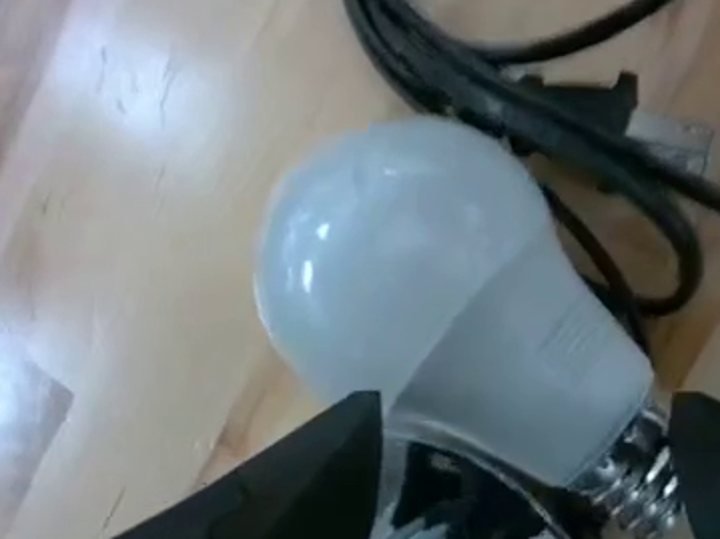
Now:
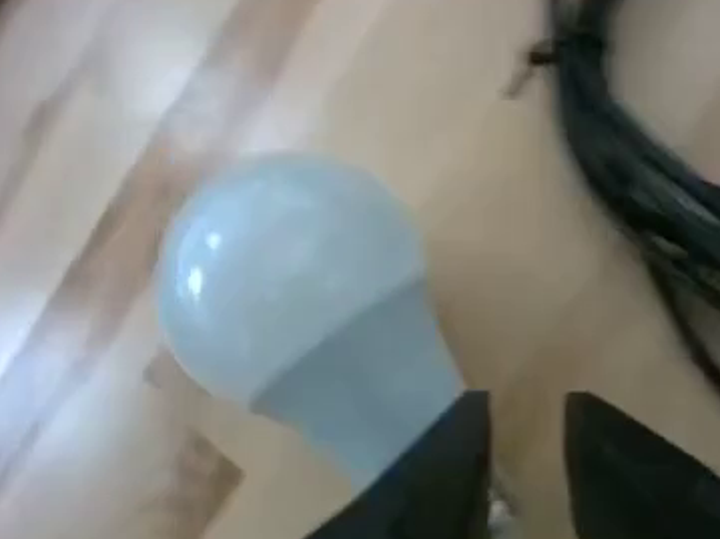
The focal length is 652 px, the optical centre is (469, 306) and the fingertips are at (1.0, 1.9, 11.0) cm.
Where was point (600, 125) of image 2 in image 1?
[382, 16]
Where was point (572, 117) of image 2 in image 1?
[355, 6]
